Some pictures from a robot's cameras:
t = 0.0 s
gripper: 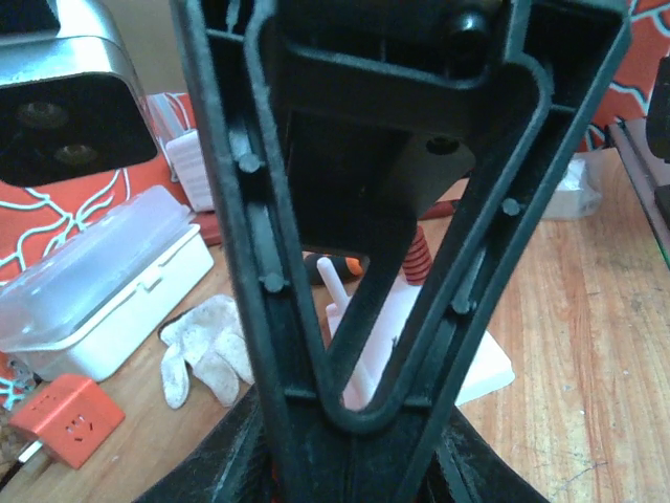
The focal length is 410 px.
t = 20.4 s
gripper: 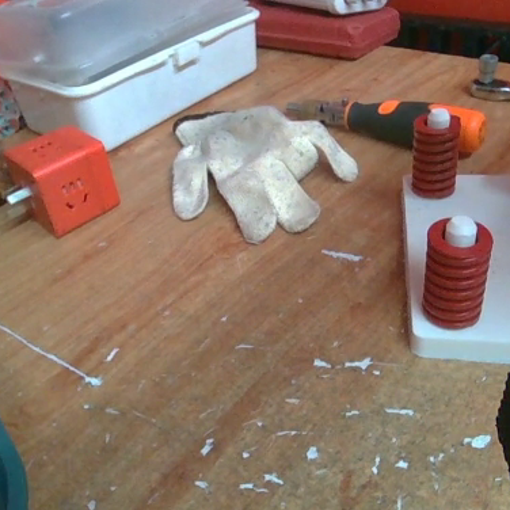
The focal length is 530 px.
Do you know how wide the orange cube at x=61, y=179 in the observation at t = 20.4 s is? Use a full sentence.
In reality, the orange cube at x=61, y=179 in the observation at t = 20.4 s is 0.063 meters wide.
